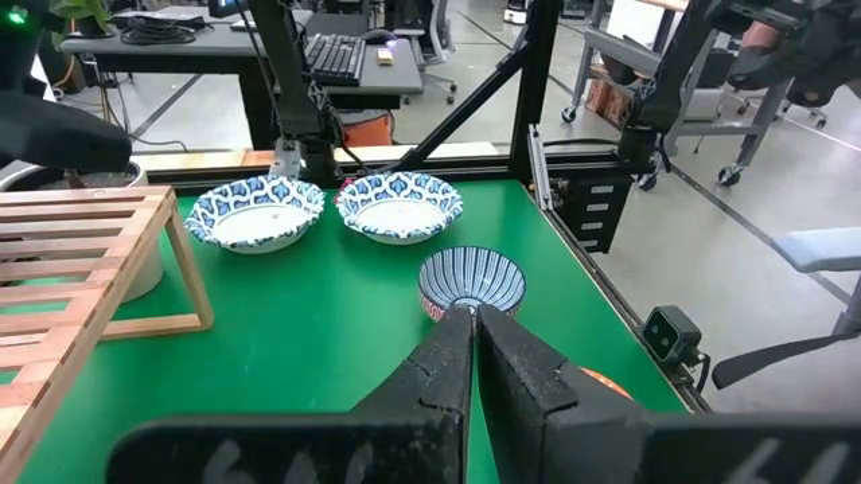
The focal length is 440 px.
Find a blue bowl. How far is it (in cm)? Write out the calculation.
Position in the image: (467, 274)
Edges: (418, 285), (523, 278)
Span in the image = √((523 − 418)² + (285 − 278)²) = 105 px
Actual span ≈ 11.7 cm
Distance = focal length × actual span ÷ span in the image = 440 × 11.7 ÷ 105 = 49.0 cm
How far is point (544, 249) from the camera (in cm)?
63.2
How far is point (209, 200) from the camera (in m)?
0.621
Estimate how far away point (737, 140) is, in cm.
342.1
